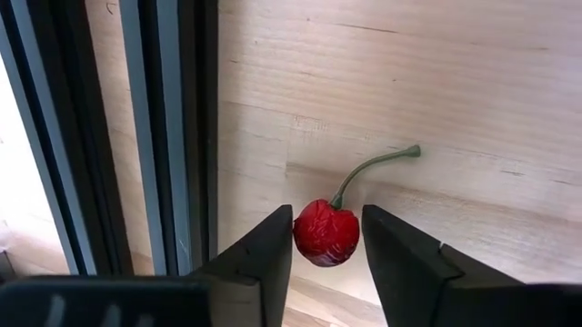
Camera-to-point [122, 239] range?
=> 0.147 meters
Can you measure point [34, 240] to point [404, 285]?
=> 0.214 meters
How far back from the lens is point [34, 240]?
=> 0.177 meters
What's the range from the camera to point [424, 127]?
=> 0.085 meters
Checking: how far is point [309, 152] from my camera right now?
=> 0.099 meters
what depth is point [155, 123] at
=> 0.100 meters
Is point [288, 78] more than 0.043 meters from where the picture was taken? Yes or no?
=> yes
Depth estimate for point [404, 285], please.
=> 0.070 meters
